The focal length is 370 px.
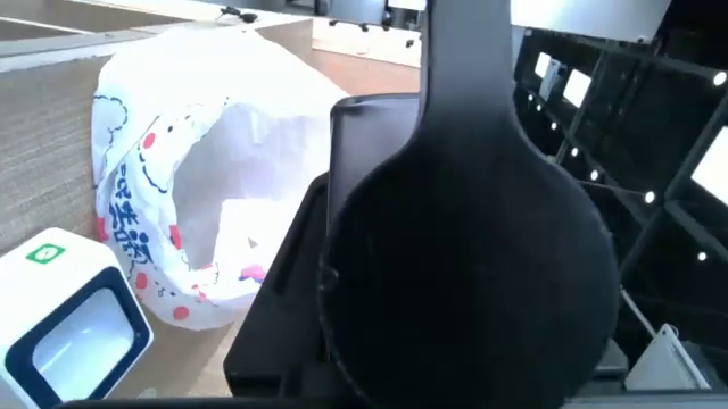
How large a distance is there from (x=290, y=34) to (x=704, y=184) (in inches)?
89.94

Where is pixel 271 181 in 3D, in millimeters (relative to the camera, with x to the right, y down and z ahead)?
(-128, -32, 523)

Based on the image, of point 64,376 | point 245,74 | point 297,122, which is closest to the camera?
point 64,376

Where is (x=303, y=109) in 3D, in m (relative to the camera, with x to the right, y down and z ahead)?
(-0.069, -0.109, 0.430)

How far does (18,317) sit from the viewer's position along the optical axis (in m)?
0.22

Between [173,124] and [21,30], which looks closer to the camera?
[173,124]

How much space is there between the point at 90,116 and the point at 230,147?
19.9 centimetres

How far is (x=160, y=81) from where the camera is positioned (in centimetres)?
29.6

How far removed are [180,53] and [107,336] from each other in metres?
0.23

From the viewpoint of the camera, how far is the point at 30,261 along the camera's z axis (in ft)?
0.81

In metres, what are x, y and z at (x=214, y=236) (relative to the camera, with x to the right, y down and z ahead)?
(-0.172, 0.038, 0.431)

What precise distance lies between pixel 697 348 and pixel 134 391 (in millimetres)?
2319

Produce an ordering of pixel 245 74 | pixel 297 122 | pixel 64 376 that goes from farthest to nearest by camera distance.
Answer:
1. pixel 297 122
2. pixel 245 74
3. pixel 64 376

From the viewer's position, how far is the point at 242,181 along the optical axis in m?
0.51

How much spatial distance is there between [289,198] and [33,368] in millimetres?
338

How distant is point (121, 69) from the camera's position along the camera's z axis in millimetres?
278

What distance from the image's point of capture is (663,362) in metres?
1.80

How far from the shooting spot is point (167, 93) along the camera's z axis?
0.991ft

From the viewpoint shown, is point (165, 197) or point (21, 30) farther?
point (21, 30)

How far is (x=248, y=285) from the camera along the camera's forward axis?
366 millimetres

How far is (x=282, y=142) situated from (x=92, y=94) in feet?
0.76

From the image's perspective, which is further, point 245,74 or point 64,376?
point 245,74

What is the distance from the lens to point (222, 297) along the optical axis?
33.9cm
